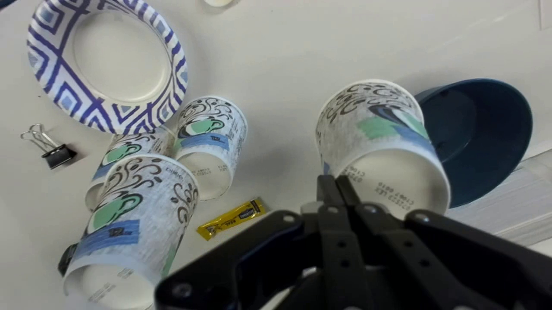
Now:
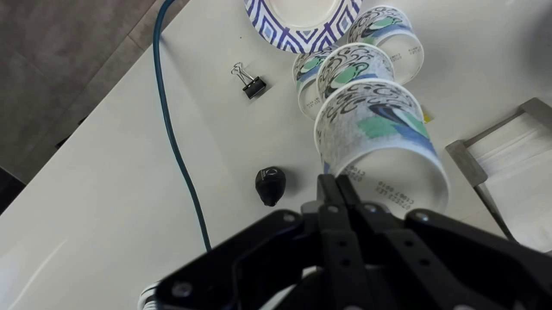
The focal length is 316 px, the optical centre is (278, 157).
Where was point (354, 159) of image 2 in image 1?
moved
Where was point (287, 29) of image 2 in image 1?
[100, 100]
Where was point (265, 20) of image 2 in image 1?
[64, 87]
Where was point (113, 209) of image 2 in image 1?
out of view
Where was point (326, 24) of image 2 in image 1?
[149, 104]
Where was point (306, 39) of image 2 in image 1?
[121, 118]
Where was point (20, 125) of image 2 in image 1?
out of view
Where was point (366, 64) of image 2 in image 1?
[140, 199]
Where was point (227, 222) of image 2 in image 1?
[27, 299]
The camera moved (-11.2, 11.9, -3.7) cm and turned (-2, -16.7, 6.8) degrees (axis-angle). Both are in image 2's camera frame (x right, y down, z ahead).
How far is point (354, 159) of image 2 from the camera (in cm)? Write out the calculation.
Same point in image 1: it moved, so can't triangulate
Depth by eye ≈ 17.0 cm
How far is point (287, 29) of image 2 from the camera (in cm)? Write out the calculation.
Same point in image 1: (100, 100)
Lens distortion: small
Corrected for the turn = (100, 100) rotated by (2, 16.7, -6.8) degrees = (201, 110)
Parallax in x = 201 - 287 = -86 px
Pixels from centre = 201 - 278 = -77 px
Depth = (focal length · move right - pixels from centre · move ahead) / parallax = (316 · (-11.2) - (-77) · (-3.7)) / (-86) = (-3539.2 - 284.9) / (-86) = -3824.1 / (-86) = 44.5 cm
